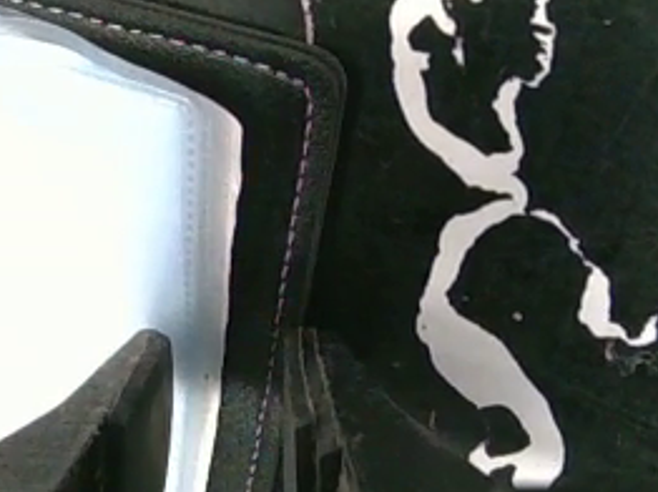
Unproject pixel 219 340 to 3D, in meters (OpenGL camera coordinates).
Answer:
(-0.017, -0.015, -0.153)

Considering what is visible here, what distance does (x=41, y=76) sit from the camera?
0.447ft

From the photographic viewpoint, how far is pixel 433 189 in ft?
0.43

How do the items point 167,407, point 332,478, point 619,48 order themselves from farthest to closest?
1. point 167,407
2. point 619,48
3. point 332,478

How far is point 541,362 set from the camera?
0.459 ft

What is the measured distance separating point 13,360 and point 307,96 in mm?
73

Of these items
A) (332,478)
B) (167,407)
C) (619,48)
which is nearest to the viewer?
(332,478)

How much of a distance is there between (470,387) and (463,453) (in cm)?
1.3

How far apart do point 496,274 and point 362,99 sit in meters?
0.03

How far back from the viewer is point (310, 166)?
13.4 cm

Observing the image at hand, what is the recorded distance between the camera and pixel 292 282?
0.14 metres

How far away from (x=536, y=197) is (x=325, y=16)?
3.5 centimetres

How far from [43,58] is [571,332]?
8.1 centimetres

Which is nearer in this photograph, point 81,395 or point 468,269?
point 81,395

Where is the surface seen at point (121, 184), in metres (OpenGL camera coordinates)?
(-0.030, 0.009, -0.142)

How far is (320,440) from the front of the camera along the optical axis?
0.10 metres

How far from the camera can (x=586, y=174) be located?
4.82 inches

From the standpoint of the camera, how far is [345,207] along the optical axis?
0.14 meters

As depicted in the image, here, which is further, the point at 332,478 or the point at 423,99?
the point at 423,99

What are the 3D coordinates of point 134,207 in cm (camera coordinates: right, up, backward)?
(-2.9, 0.6, -14.3)

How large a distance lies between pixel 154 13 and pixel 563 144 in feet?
0.18

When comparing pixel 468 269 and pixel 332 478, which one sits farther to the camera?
pixel 468 269

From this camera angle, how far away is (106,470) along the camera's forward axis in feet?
0.30
